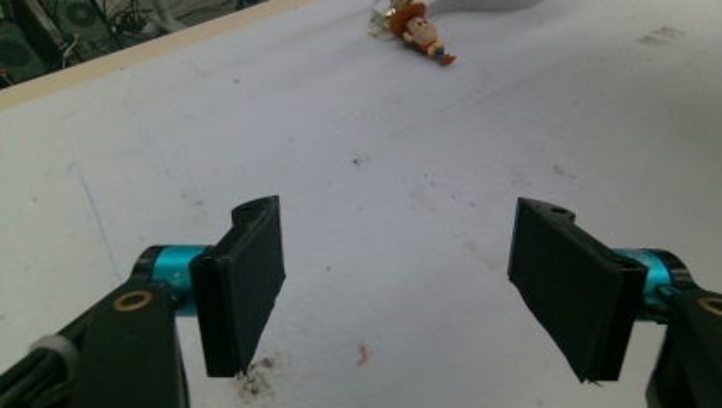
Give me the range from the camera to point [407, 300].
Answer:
20.9 centimetres
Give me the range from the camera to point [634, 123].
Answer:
30.0 centimetres
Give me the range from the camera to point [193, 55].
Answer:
38.2 centimetres
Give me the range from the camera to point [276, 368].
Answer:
18.6 centimetres
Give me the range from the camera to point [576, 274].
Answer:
8.0 centimetres
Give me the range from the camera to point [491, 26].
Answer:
40.8 centimetres
